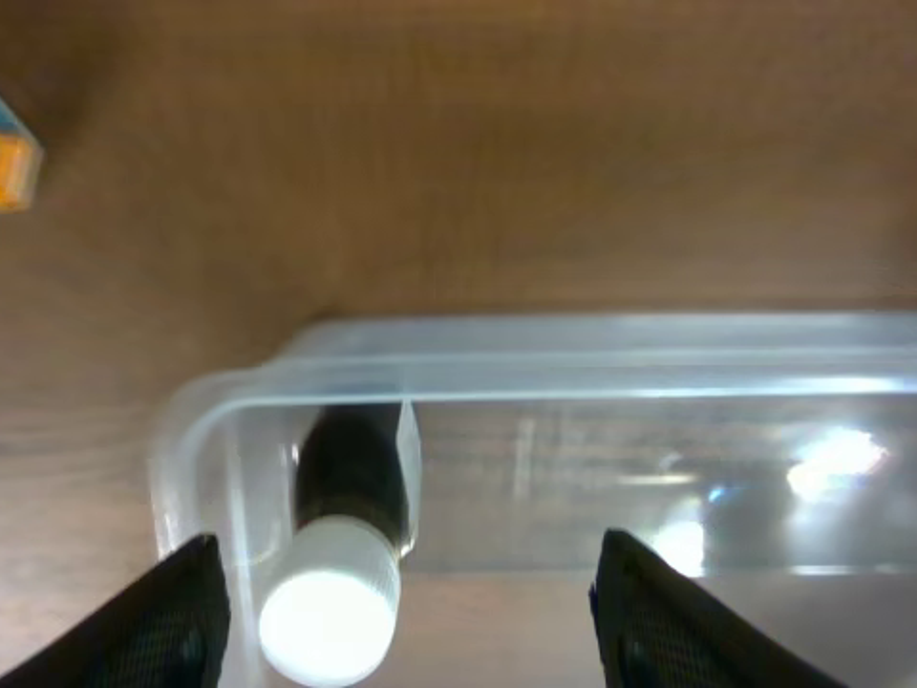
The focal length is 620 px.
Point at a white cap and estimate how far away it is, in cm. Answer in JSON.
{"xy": [327, 622], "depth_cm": 13.6}
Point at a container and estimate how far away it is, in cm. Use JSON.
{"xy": [793, 446], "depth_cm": 25.0}
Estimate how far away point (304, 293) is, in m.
0.234
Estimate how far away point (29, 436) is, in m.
0.249
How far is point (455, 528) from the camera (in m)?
0.260
